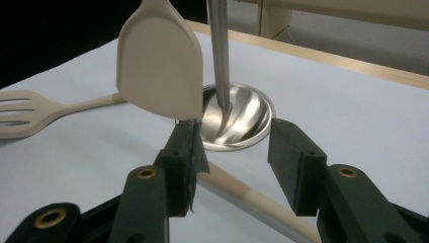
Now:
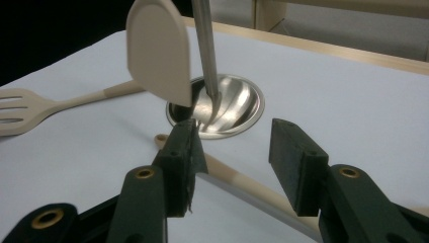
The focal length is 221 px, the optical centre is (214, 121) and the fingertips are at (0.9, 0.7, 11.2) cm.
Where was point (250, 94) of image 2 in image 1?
[260, 105]
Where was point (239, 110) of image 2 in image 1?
[249, 122]
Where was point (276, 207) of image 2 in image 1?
[282, 222]
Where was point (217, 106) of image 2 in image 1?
[226, 117]
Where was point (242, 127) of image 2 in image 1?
[252, 140]
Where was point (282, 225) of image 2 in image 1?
[286, 240]
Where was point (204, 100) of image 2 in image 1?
[215, 110]
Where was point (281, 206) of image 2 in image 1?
[286, 220]
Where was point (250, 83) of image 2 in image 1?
[260, 93]
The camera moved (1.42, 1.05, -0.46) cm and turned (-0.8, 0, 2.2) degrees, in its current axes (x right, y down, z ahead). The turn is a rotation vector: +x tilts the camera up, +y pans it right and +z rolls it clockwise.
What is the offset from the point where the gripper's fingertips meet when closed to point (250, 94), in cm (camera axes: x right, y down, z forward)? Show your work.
In image 1: (260, 105)
Lens distortion: small
Without the rotation = (260, 105) rotated by (0.8, 0, -2.2) degrees = (259, 100)
Parallax in x = 259 - 250 = 9 px, too small to triangulate
Depth by eye: about 33.0 cm
Right of the camera = (x - centre x) * depth / focal length = (250 - 214) * 33.0 / 221 = 5.4 cm
Down from the camera = (y - centre y) * depth / focal length = (94 - 121) * 33.0 / 221 = -4.0 cm
From the fingertips = (right, down, depth) - fingertips = (5.4, -4.0, 33.0) - (0.9, 0.7, 11.2) = (4.5, -4.7, 21.8) cm
Would closing now pinch that exact spot? no
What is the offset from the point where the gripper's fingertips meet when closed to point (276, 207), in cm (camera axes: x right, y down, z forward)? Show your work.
In image 1: (282, 222)
Lens distortion: small
Without the rotation = (282, 222) rotated by (0.8, 0, -2.2) degrees = (285, 216)
Parallax in x = 285 - 276 = 9 px, too small to triangulate
Depth by eye: about 20.9 cm
Right of the camera: about 6.0 cm
Down from the camera: about 8.2 cm
From the fingertips = (right, down, depth) - fingertips = (6.0, 8.2, 20.9) - (0.9, 0.7, 11.2) = (5.1, 7.5, 9.7) cm
Would closing now pinch that exact spot? no
